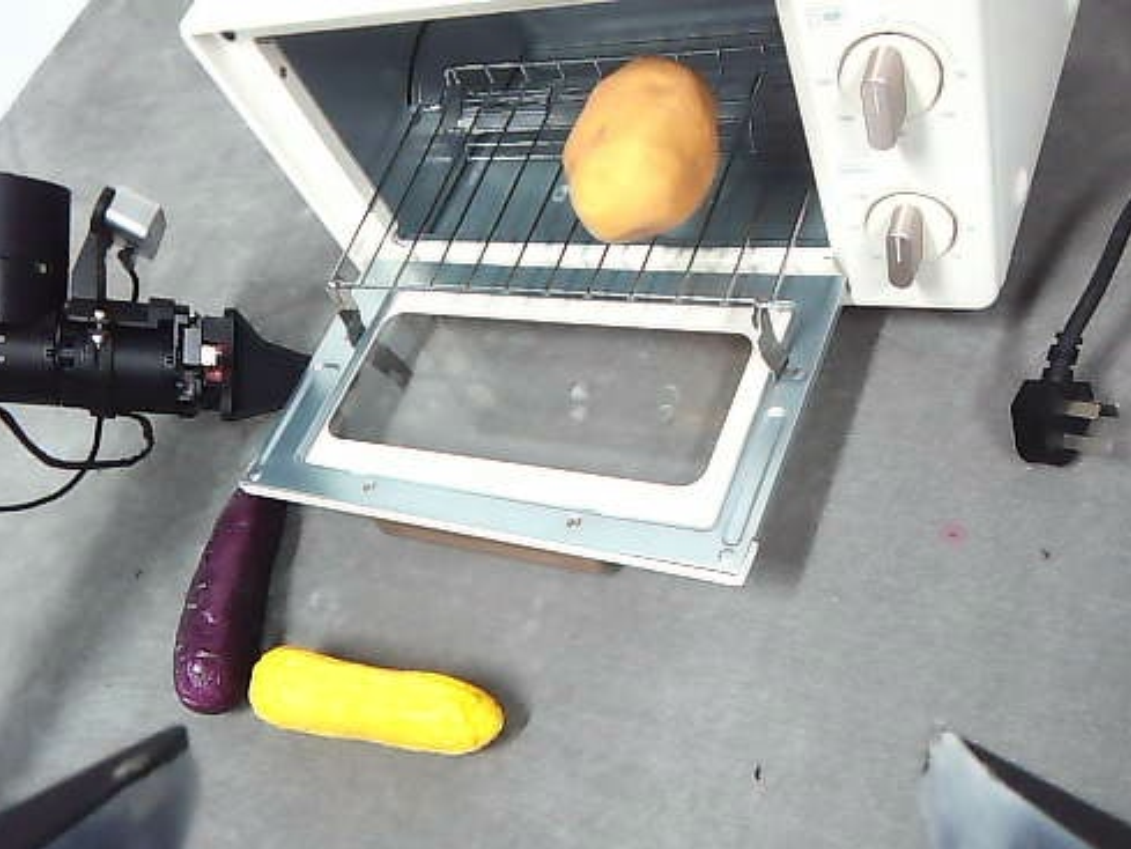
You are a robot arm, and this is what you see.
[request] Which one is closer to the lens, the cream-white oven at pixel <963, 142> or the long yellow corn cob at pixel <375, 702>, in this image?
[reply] The cream-white oven
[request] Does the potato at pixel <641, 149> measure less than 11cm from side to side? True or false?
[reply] True
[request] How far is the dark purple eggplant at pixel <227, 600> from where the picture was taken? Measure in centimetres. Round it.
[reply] ~54cm
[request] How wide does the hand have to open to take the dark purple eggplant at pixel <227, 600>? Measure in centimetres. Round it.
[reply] ~5cm
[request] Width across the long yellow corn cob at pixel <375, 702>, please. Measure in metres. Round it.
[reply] ~0.03m
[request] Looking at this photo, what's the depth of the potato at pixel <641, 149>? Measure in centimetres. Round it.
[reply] ~44cm
